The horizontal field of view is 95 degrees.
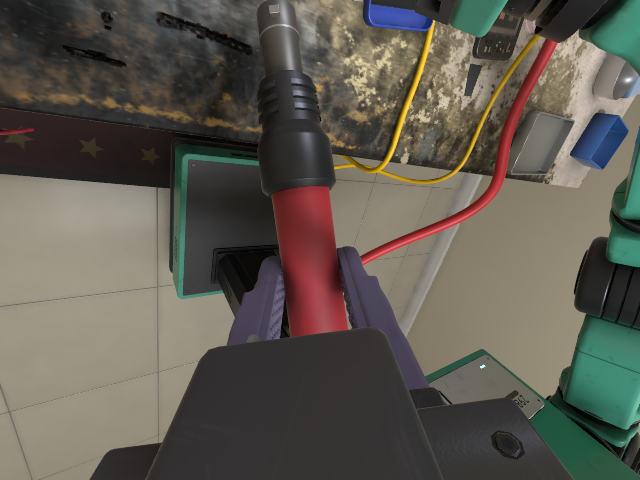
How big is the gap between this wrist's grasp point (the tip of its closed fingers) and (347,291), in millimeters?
49

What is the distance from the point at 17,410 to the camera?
1028 mm

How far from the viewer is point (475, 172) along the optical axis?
0.426m

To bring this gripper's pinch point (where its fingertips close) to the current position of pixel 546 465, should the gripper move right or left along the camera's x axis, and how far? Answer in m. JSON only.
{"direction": "right", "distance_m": 0.041}

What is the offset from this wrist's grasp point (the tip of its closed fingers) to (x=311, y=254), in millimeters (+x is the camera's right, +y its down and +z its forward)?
(1, -7, -26)

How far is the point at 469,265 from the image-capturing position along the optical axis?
1.769 meters

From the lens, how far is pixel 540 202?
1.454 metres

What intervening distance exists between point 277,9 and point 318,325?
155mm

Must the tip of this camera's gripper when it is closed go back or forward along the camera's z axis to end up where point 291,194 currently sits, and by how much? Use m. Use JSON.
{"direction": "back", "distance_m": 0.026}

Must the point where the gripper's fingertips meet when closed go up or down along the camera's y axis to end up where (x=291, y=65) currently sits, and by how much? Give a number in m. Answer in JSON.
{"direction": "up", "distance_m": 0.102}

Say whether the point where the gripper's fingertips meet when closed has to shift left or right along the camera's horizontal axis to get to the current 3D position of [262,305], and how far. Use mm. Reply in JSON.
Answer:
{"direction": "left", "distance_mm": 18}

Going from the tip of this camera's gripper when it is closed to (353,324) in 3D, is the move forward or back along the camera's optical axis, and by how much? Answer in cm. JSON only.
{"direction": "back", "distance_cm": 6.0}

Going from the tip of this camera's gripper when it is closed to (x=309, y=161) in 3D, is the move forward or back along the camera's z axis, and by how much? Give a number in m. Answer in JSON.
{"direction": "back", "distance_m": 0.030}

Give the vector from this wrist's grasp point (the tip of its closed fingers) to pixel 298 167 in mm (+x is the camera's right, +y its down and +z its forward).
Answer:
(-5, -48, -31)

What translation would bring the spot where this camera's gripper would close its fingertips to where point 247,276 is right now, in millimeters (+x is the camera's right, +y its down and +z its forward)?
(-188, 83, 614)

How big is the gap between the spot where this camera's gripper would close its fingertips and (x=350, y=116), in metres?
0.170

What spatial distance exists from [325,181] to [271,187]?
0.087ft

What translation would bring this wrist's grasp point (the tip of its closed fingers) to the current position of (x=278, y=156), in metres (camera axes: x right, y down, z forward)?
(-0.014, -0.053, -0.029)

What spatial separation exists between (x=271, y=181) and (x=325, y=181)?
26mm

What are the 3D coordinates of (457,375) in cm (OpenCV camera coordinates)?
(17.8, 17.6, 38.1)
